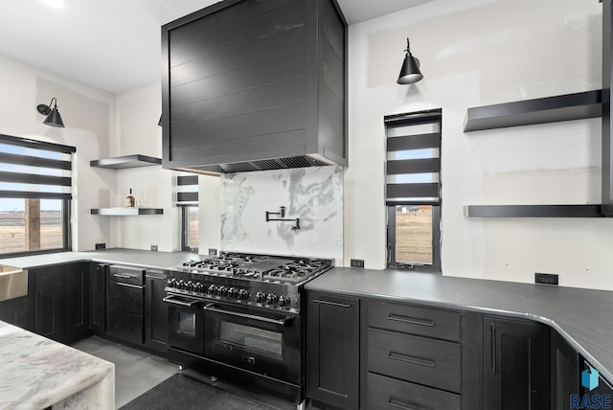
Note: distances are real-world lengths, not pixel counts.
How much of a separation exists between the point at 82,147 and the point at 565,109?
5.08 metres

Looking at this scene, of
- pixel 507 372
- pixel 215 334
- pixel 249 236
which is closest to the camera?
pixel 507 372

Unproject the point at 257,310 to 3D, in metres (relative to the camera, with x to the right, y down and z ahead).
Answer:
(-0.38, 0.82, 2.17)

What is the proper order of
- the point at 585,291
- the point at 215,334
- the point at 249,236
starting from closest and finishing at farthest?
1. the point at 585,291
2. the point at 215,334
3. the point at 249,236

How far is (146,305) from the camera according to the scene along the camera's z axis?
2.81 meters

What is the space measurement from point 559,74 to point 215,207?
3318 millimetres

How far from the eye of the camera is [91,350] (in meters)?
3.01

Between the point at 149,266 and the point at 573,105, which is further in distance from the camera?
the point at 149,266

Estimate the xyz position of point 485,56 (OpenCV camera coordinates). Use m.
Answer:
(1.40, -1.16, 2.19)

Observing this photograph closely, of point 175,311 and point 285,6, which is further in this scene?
point 175,311

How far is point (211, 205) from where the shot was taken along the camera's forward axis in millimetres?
3367

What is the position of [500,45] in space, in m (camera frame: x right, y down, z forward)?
(1.48, -1.22, 2.14)

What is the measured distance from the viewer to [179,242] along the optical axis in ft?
12.3

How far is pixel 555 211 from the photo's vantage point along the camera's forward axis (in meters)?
1.85

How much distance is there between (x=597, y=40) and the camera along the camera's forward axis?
1.91 metres

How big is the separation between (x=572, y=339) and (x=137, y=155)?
4093 millimetres

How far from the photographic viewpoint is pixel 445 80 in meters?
2.32

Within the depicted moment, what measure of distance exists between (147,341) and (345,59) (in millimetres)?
3369

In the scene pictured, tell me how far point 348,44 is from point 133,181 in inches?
134

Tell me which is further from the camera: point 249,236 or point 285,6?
point 249,236

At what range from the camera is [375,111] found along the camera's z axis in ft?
8.38

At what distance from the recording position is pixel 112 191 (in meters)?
4.13

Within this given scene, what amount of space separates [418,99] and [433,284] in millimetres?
1531
